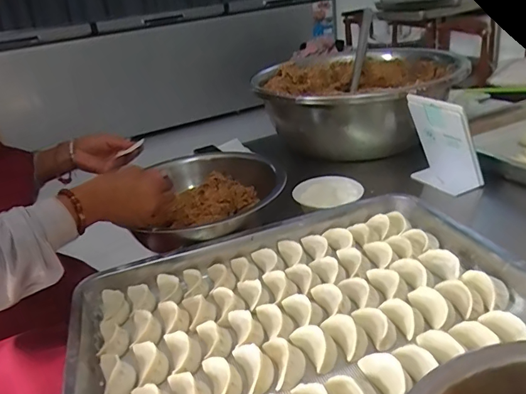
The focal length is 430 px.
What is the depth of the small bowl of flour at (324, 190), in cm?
72.1
